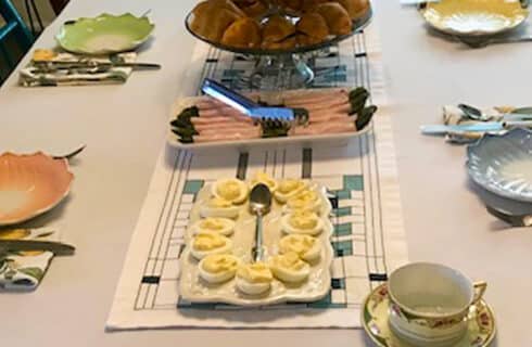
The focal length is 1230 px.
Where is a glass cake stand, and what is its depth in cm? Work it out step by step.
Position in the image: (282, 60)
Opposite edges: (193, 36), (369, 21)
Apparent span = sqrt((369 - 193)^2 + (36 - 21)^2) = 177 px
True span: about 33.0 cm
Depth = focal length * true span / apparent span = 1230 * 33.0 / 177 = 229.3 cm
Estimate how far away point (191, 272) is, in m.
1.759
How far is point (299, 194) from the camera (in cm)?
188.3
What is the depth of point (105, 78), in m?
2.365
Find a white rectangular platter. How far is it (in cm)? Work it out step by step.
Position in the image: (263, 140)
Opposite edges: (169, 127), (371, 127)
Apparent span = 371 - 169 = 202 px
True span: about 33.5 cm
Depth = focal length * true span / apparent span = 1230 * 33.5 / 202 = 204.0 cm
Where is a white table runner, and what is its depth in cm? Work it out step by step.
Position in the image: (321, 163)
Opposite edges: (106, 323), (391, 130)
Apparent span = sqrt((391 - 106)^2 + (323 - 130)^2) = 344 px
True span: about 53.1 cm
Depth = focal length * true span / apparent span = 1230 * 53.1 / 344 = 189.9 cm
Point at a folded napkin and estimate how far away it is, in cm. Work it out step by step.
Position in the image: (75, 69)
Opposite edges: (20, 72), (130, 67)
Apparent span = sqrt((130 - 20)^2 + (72 - 67)^2) = 110 px
True span: about 21.4 cm
Depth = focal length * true span / apparent span = 1230 * 21.4 / 110 = 239.3 cm
